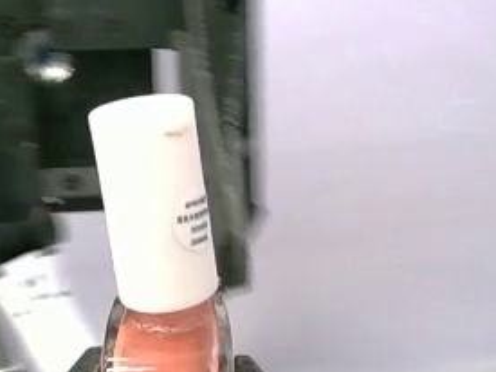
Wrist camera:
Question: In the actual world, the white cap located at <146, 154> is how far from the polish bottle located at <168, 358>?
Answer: approximately 3 centimetres

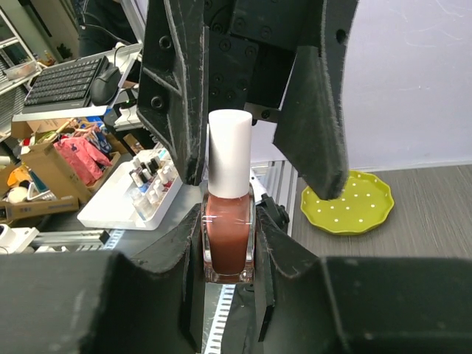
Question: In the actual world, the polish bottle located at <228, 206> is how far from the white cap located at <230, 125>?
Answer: approximately 3 centimetres

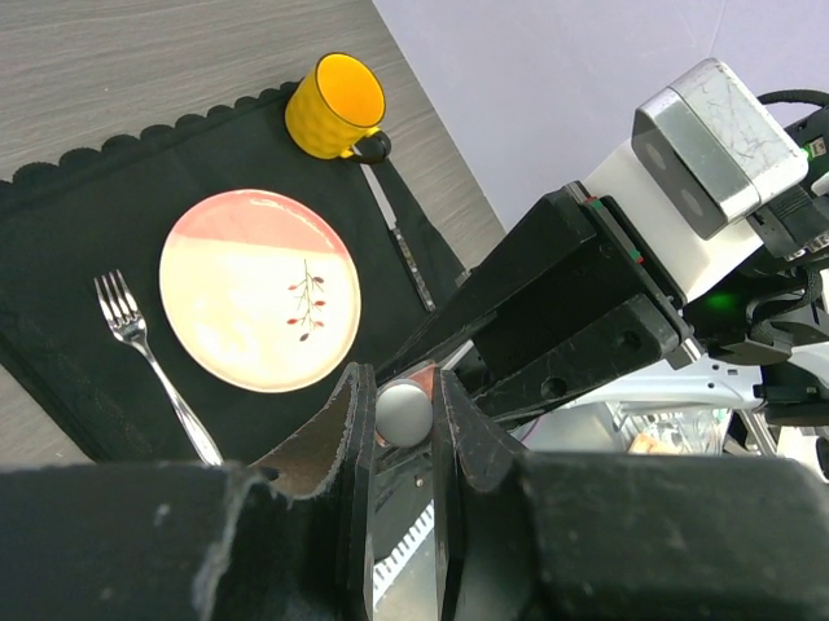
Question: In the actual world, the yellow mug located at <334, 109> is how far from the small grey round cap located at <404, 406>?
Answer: approximately 51 centimetres

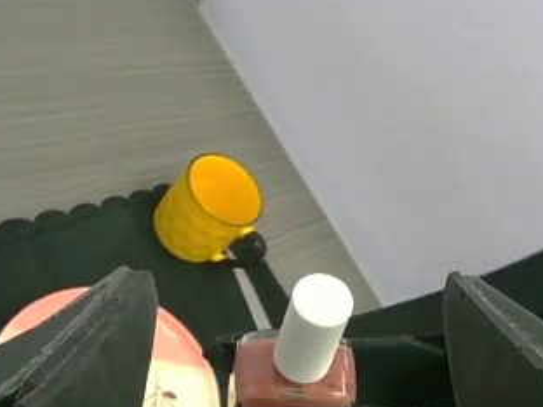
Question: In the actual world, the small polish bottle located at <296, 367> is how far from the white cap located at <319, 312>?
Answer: approximately 2 centimetres

